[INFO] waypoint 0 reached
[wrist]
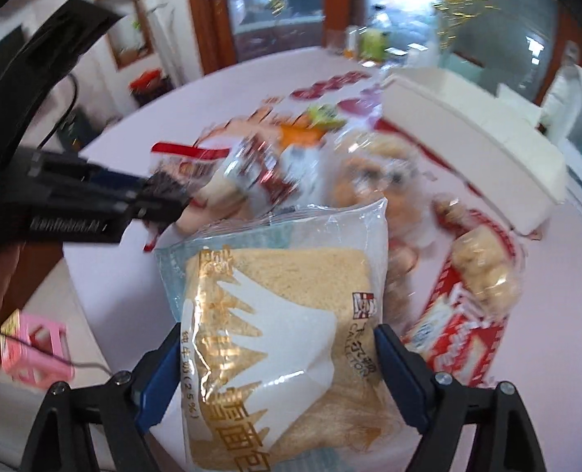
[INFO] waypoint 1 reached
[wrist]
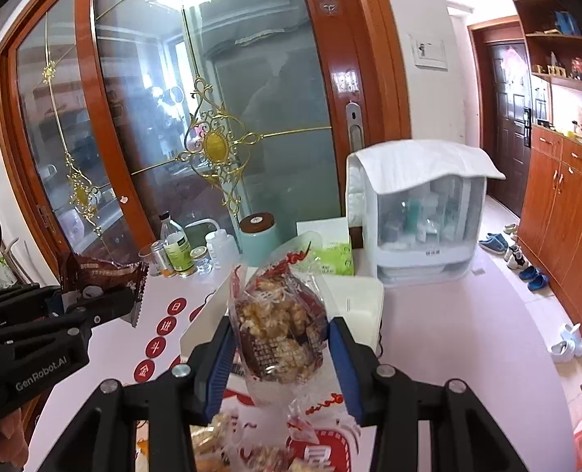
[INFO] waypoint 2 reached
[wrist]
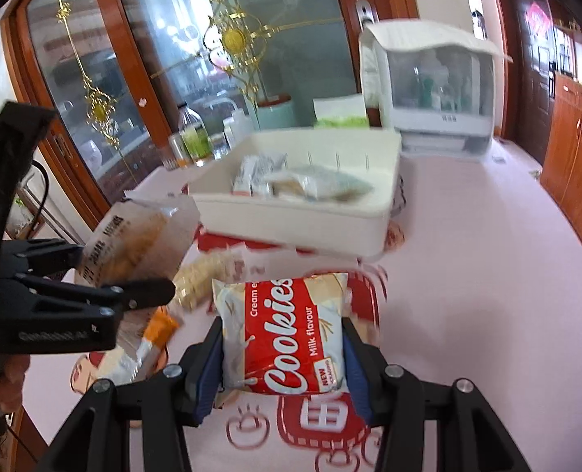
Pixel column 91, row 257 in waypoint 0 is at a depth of 8.7 inches.
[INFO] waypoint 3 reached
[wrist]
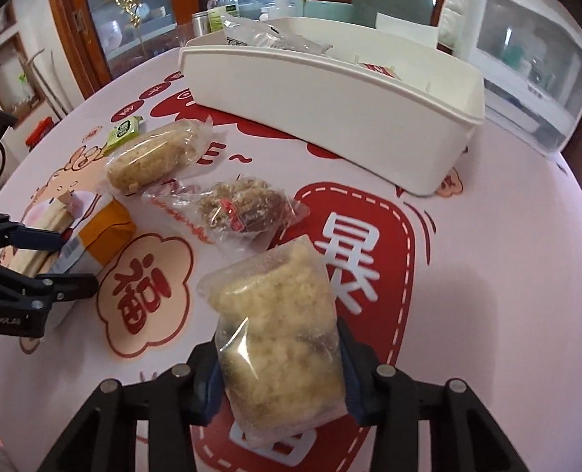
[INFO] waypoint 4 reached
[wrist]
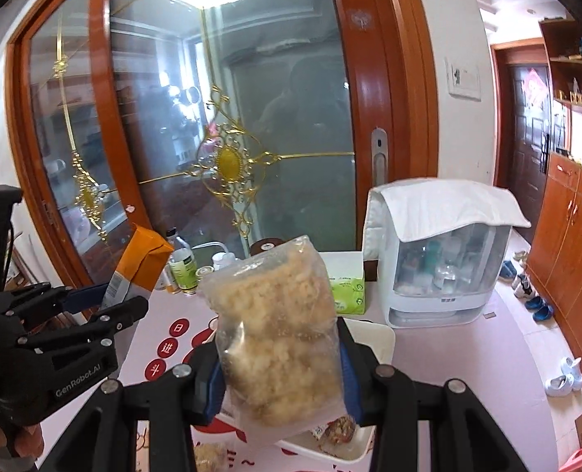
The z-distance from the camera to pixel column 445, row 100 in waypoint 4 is 15.7 inches.
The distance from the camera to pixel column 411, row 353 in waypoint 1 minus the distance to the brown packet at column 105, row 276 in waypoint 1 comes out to 8.8 inches.
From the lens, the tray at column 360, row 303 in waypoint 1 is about 18.2 inches away.
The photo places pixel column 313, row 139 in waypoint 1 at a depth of 22.7 inches.
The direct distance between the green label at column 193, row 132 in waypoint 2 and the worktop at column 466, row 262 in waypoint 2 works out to 27.2 inches.
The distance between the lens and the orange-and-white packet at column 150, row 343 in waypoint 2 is 9.8 inches.
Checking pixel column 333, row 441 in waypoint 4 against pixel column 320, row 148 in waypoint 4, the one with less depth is pixel column 333, row 441 in waypoint 4.
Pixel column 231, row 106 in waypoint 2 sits 26.0 inches from the camera.
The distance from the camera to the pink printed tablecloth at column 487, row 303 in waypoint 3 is 5.3 inches.
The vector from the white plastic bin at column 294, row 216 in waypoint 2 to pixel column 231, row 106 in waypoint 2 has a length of 21.3 inches.
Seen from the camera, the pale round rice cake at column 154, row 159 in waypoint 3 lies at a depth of 7.0 inches.
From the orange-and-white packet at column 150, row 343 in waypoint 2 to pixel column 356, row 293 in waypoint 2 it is 10.0 inches.
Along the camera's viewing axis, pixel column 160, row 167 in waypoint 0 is 6.5 inches out.
